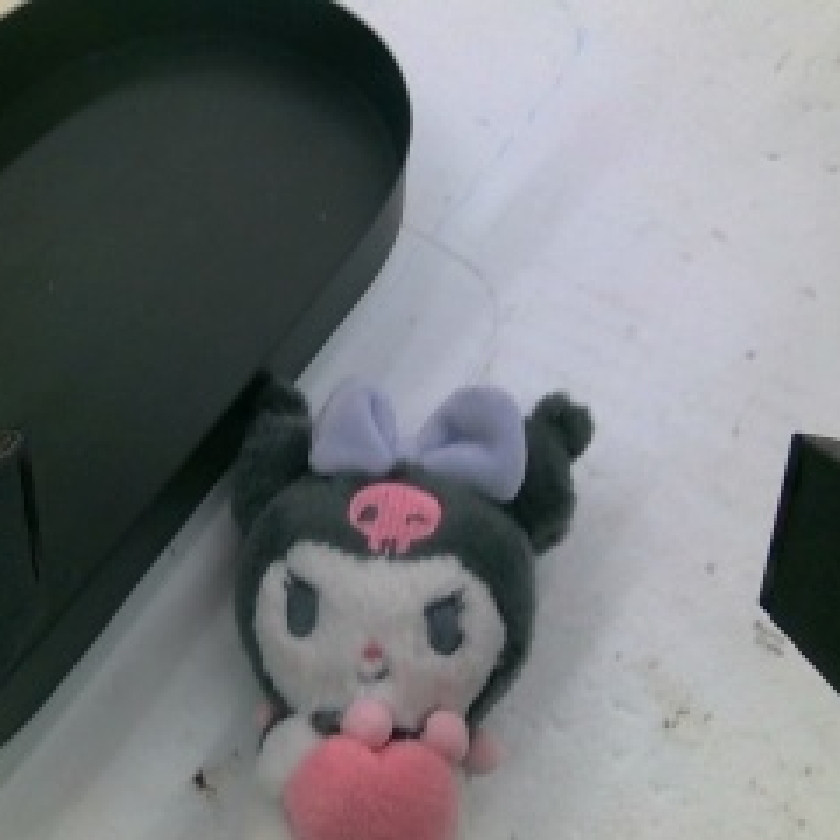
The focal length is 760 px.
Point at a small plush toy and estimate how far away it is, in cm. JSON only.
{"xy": [400, 526], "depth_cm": 15.5}
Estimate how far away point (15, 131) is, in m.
0.263
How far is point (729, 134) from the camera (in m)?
0.264
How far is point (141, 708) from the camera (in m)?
0.188
